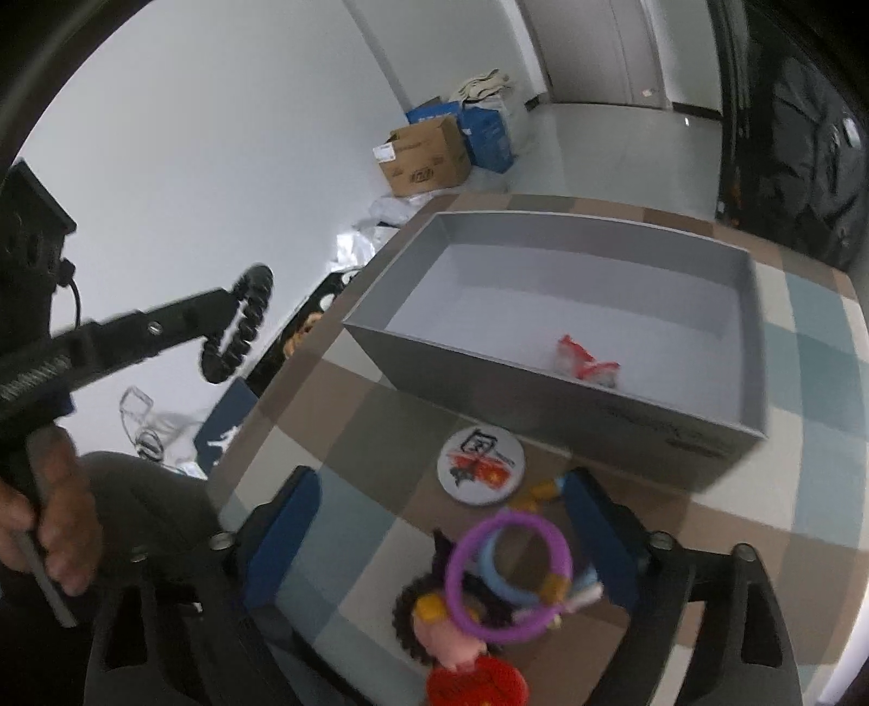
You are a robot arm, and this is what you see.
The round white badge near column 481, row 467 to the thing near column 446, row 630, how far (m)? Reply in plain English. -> Roughly 0.075 m in a straight line.
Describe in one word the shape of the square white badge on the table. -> Round
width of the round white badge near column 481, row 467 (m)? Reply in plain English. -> 0.042 m or so.
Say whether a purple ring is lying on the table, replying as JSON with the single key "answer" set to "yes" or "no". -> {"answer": "yes"}
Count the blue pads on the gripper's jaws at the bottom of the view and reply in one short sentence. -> There are two blue pads.
